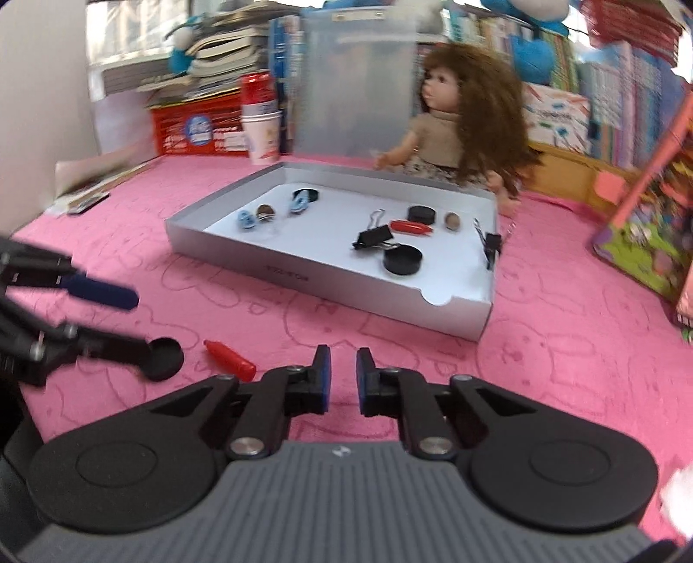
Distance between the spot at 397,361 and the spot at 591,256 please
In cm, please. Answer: 29.9 centimeters.
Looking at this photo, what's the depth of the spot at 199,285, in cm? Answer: 26.2 centimeters.
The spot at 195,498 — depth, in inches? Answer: 1.5 inches.
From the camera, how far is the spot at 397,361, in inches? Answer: 7.8 inches.
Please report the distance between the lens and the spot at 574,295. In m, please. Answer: 0.248 meters.
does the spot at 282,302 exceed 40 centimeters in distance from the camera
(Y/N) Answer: N.
